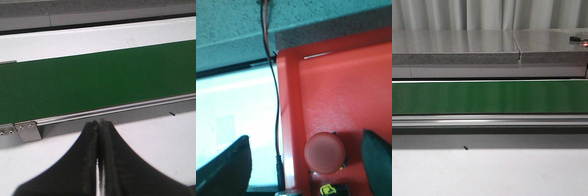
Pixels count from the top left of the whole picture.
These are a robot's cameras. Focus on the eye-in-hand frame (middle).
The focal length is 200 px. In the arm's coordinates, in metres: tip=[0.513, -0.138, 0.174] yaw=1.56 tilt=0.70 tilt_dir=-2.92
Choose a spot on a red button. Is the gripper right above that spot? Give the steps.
Red button: pixel (324, 152)
Spot straight below the gripper: (325, 152)
Gap right in the picture ≈ -0.001 m
Gap up in the picture ≈ 0.000 m
Picture right, in the arm's axes = (cos(yaw), sin(yaw)) = (cos(1.56), sin(1.56)) = (0.011, 1.000)
Picture up, in the arm's axes = (-sin(yaw), cos(yaw)) = (-1.000, 0.011)
Move = gap right * picture right + gap up * picture up = -0.001 * (0.011, 1.000) + 0.000 * (-1.000, 0.011) = (0.000, -0.001) m
Target = tip + move = (0.513, -0.138) + (0.000, -0.001) = (0.513, -0.139) m
Distance to move = sqrt(0.000^2 + (-0.001)^2) = 0.001 m
Lined up (within 0.02 m)? 0.001 < 0.02, so yes
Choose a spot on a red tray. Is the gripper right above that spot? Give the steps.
Red tray: pixel (370, 85)
Spot straight below the gripper: (325, 152)
Gap right in the picture ≈ 0.056 m
Gap up in the picture ≈ 0.084 m
Picture right, in the arm's axes = (cos(yaw), sin(yaw)) = (cos(1.56), sin(1.56)) = (0.011, 1.000)
Picture up, in the arm's axes = (-sin(yaw), cos(yaw)) = (-1.000, 0.011)
Move = gap right * picture right + gap up * picture up = 0.056 * (0.011, 1.000) + 0.084 * (-1.000, 0.011) = (-0.083, 0.057) m
Target = tip + move = (0.513, -0.138) + (-0.083, 0.057) = (0.430, -0.081) m
Distance to move = sqrt((-0.083)^2 + 0.057^2) = 0.101 m
Lined up (within 0.02 m)? 0.101 >= 0.02, so no
